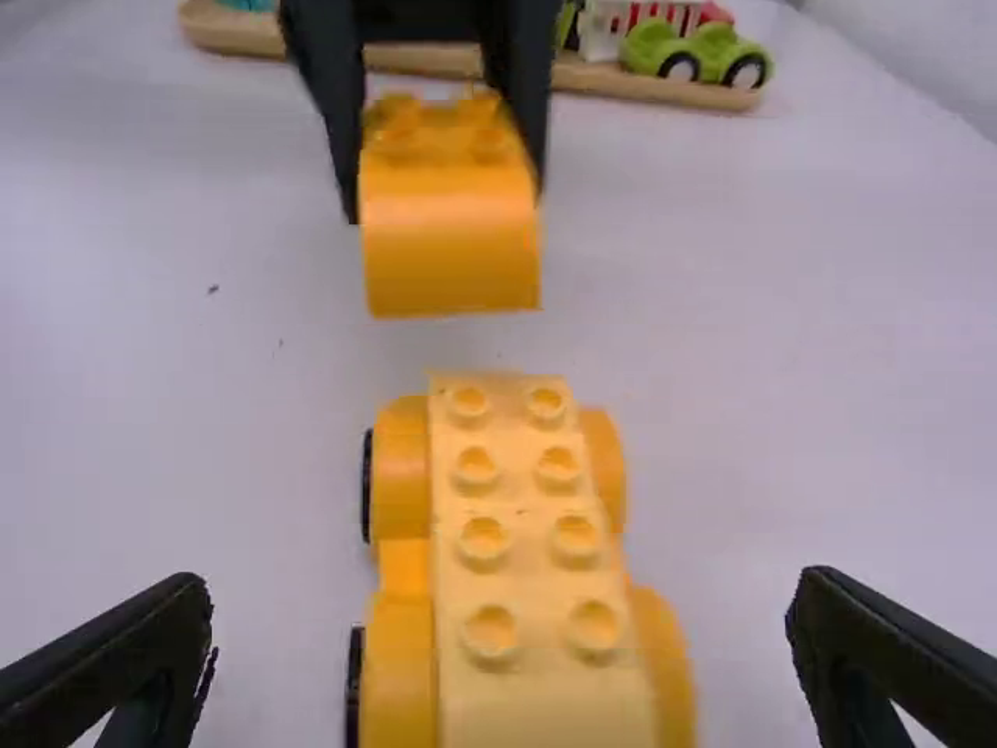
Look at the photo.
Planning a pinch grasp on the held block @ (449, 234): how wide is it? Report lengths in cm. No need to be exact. ~3 cm
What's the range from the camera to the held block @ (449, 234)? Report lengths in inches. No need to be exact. ~4 in
